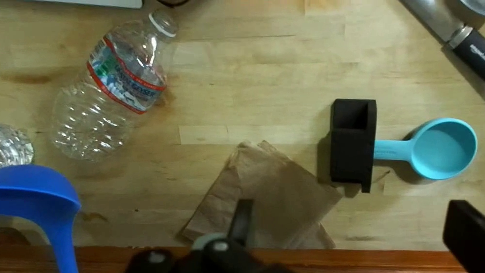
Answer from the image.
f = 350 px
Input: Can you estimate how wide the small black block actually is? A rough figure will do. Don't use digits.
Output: five centimetres
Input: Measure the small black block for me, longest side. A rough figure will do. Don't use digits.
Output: nine centimetres
